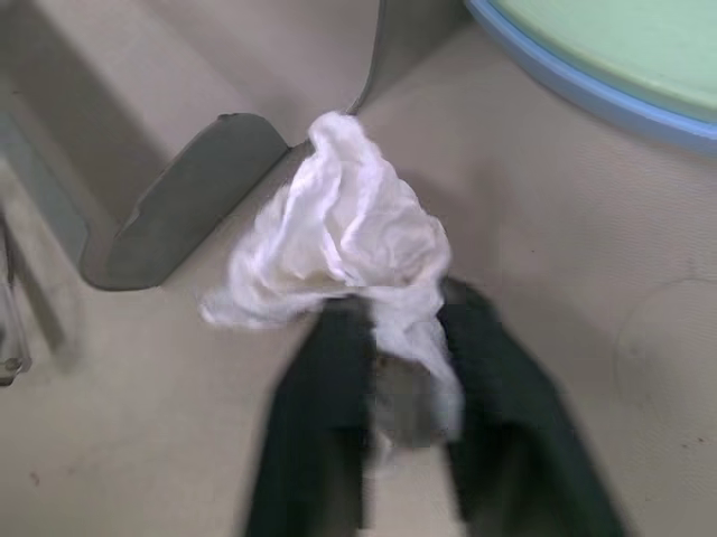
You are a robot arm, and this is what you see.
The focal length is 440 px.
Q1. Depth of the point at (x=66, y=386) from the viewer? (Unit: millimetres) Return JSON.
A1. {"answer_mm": 144}

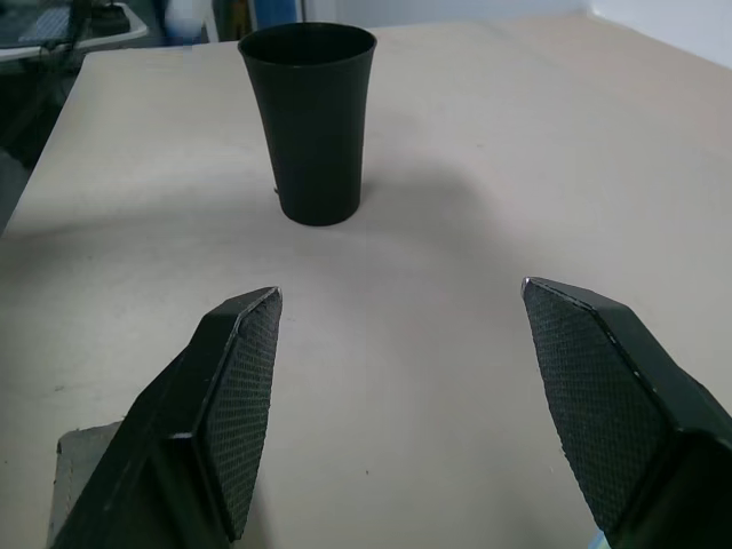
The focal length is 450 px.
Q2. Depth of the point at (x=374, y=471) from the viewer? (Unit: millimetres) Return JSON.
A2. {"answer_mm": 187}

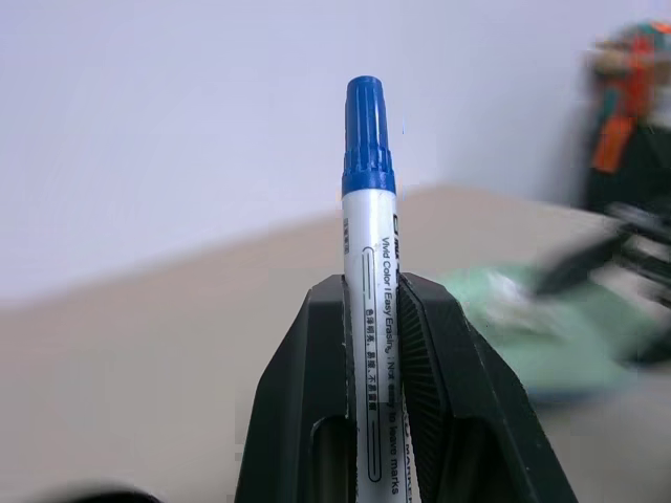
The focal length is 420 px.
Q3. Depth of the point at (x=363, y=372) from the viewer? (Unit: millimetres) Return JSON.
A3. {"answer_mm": 84}

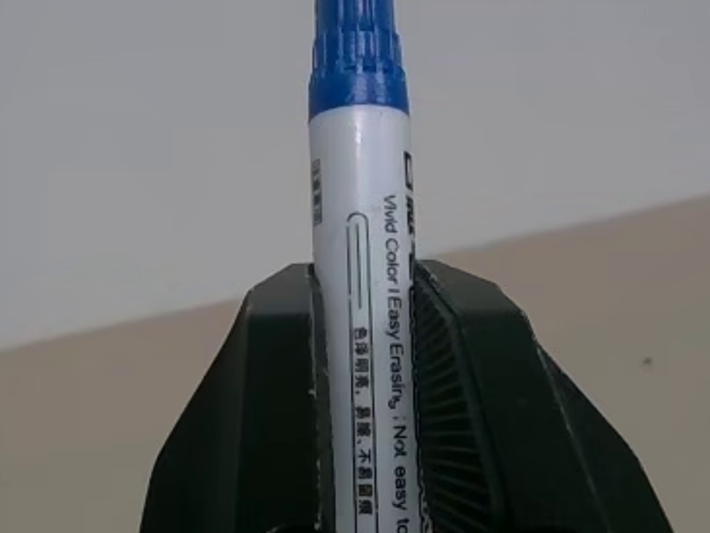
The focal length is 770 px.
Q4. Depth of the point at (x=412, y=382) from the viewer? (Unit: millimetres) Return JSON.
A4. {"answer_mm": 89}

